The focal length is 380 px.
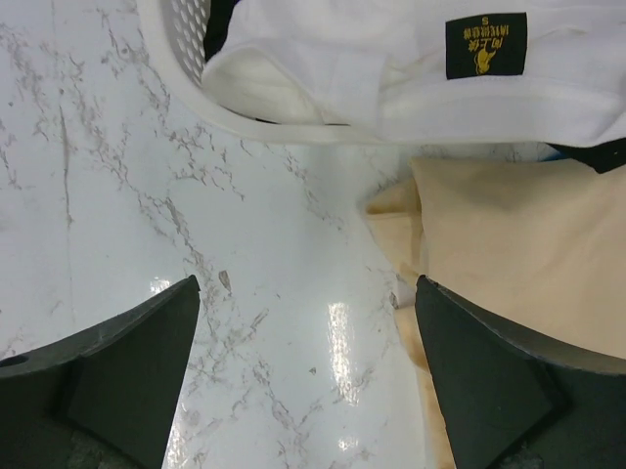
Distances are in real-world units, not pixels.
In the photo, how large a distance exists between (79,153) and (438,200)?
257 mm

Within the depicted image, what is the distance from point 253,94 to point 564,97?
0.167 meters

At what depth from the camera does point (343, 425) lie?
29.0 cm

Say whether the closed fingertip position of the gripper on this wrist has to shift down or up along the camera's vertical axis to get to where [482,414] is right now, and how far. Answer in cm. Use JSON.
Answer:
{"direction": "down", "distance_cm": 2.3}

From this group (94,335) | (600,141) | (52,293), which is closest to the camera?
(94,335)

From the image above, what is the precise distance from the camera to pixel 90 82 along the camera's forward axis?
27.9 centimetres

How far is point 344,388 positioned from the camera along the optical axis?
11.43 inches

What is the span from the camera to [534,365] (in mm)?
71

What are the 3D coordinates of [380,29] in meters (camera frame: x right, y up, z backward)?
(0.042, 0.127, -0.234)

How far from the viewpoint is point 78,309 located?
278 millimetres

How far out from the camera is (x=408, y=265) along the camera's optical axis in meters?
0.272

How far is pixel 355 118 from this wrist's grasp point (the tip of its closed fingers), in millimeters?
89

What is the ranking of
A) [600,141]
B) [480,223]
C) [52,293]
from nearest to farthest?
[600,141] → [480,223] → [52,293]

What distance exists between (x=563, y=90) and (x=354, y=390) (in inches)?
9.27

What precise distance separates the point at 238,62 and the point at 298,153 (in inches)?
3.53

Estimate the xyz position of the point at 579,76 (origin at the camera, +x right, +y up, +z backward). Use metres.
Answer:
(0.134, 0.079, -0.189)

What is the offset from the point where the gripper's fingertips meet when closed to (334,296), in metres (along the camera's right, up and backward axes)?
(0.019, -0.025, -0.141)

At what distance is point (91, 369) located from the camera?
3.03 inches

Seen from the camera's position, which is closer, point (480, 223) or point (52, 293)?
point (480, 223)

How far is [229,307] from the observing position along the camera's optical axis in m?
0.285

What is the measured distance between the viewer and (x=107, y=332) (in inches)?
3.65

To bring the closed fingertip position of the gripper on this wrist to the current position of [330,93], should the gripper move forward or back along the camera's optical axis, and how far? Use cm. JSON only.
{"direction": "forward", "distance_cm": 3.7}

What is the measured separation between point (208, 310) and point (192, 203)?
0.080m

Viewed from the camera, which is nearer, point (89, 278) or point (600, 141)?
point (600, 141)

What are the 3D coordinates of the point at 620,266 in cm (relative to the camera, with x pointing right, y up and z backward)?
(20.0, -2.0, -24.5)

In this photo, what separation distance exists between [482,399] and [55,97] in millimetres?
327
